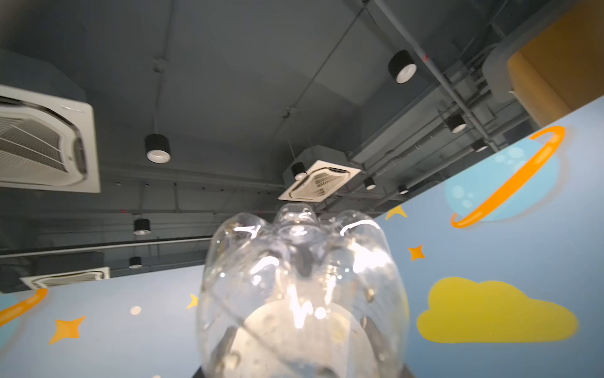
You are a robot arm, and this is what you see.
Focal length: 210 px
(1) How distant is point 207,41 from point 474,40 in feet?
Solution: approximately 8.2 ft
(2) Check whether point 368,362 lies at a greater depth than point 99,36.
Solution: no
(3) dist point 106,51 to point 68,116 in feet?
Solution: approximately 1.7 ft
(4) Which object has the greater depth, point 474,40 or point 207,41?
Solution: point 474,40
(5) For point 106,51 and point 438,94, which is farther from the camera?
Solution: point 438,94
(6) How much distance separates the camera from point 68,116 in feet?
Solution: approximately 3.9 ft
